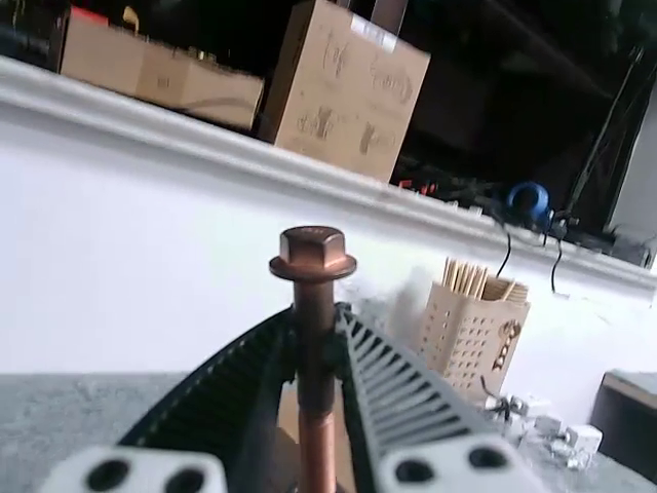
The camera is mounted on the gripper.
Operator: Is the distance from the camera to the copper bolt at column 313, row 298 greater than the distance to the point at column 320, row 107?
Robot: No
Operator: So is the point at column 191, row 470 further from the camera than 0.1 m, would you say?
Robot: No
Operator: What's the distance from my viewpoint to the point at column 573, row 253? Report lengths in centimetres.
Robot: 93.4 cm
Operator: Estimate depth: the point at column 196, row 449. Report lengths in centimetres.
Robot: 7.9 cm
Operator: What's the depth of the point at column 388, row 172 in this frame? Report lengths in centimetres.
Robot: 66.1 cm
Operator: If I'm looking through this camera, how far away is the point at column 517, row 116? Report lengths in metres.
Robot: 1.040 m
